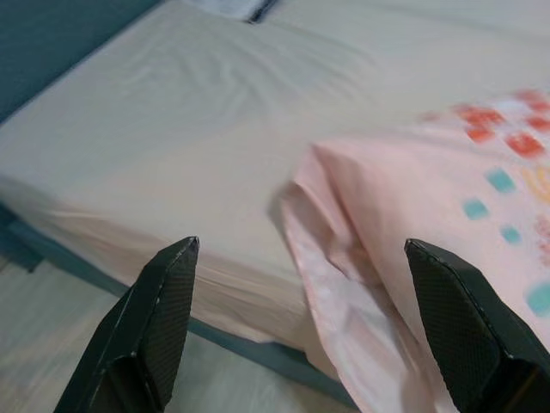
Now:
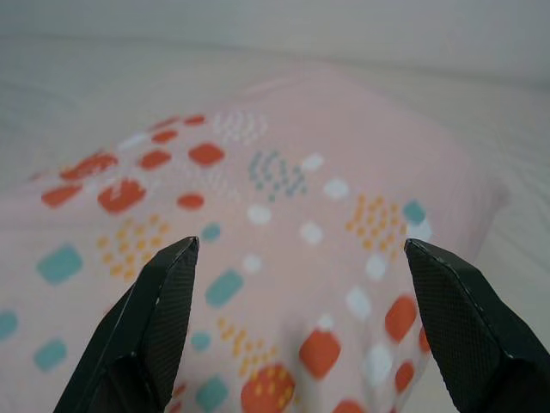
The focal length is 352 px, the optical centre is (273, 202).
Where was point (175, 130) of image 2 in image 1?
[547, 104]
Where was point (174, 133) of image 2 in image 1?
[548, 106]
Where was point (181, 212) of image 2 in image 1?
out of view
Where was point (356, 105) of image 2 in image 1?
out of view
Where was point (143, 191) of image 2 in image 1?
[541, 147]
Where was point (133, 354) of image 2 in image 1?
on the gripper
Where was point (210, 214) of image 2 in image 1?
out of view
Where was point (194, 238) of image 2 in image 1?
on the gripper
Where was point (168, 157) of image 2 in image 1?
out of view
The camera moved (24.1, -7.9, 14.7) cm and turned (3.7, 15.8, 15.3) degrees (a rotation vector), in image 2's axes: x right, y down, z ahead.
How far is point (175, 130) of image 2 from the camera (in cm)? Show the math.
In image 1: (547, 104)
Lens distortion: small
Without the rotation = (547, 104) rotated by (-3.7, -15.8, -15.3) degrees = (388, 94)
Parallax in x = 388 - 175 = 213 px
Pixels from centre = 388 - 273 = 115 px
Depth = (focal length * move right - pixels from centre * move ahead) / parallax = (352 * 24.1 - 115 * 14.7) / 213 = (8483.2 - 1690.5) / 213 = 6792.7 / 213 = 31.9 cm
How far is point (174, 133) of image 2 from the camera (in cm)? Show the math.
In image 1: (548, 106)
Lens distortion: small
Without the rotation = (548, 106) rotated by (-3.7, -15.8, -15.3) degrees = (389, 95)
Parallax in x = 389 - 174 = 215 px
Pixels from centre = 389 - 273 = 116 px
Depth = (focal length * move right - pixels from centre * move ahead) / parallax = (352 * 24.1 - 116 * 14.7) / 215 = (8483.2 - 1705.2) / 215 = 6778 / 215 = 31.5 cm
